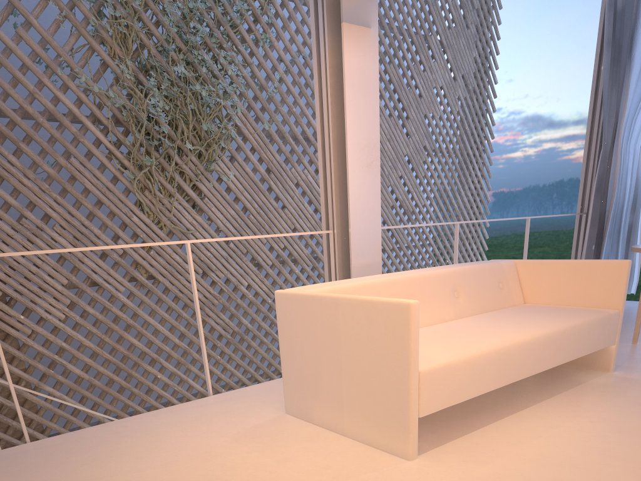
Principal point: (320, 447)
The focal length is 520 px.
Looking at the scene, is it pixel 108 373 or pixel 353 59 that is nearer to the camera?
pixel 353 59

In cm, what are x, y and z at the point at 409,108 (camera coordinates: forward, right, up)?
(409, 71, 269)

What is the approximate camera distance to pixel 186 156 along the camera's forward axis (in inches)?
117

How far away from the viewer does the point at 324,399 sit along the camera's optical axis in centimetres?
134

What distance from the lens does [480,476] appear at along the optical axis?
1.07 m

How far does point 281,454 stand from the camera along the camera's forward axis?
124cm

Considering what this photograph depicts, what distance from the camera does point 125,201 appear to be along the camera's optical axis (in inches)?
108

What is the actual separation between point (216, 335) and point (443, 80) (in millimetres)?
2885

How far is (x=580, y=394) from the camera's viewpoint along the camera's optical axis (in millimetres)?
1505

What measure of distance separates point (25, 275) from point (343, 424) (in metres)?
2.06

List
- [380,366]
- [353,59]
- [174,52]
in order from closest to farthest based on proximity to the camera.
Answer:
[380,366]
[353,59]
[174,52]

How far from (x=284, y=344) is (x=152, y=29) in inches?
92.5

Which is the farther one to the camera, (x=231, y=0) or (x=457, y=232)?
(x=231, y=0)

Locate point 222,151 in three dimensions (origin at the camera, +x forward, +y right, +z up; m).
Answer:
(3.12, -0.59, 1.80)

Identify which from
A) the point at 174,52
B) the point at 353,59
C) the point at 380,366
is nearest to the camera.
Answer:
the point at 380,366

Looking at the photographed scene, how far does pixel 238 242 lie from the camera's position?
129 inches

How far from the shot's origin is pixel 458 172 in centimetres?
474

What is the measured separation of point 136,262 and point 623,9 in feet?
8.87

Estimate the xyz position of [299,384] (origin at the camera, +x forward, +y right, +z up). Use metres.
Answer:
(1.42, -0.06, 0.17)

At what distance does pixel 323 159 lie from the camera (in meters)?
1.81

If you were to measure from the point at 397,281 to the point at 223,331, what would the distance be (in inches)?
81.4

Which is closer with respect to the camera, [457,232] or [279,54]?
[457,232]

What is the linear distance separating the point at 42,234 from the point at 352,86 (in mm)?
1692
